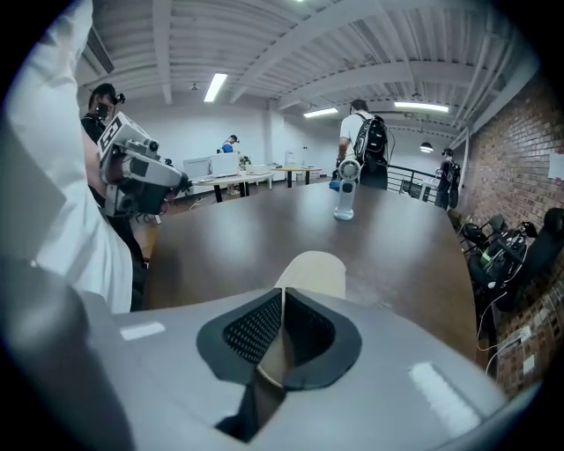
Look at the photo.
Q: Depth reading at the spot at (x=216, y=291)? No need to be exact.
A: 177 mm
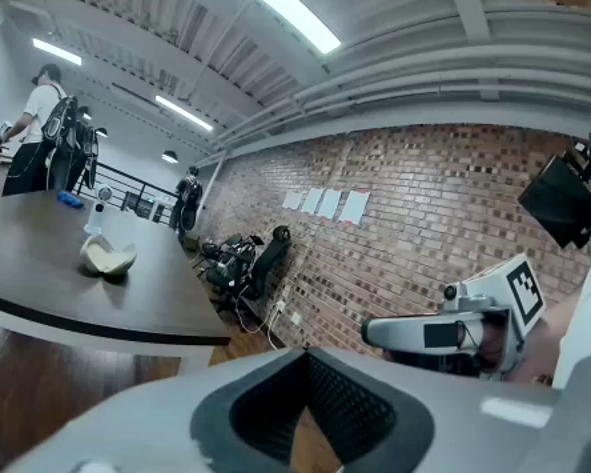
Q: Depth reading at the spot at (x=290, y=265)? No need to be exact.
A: 1981 mm
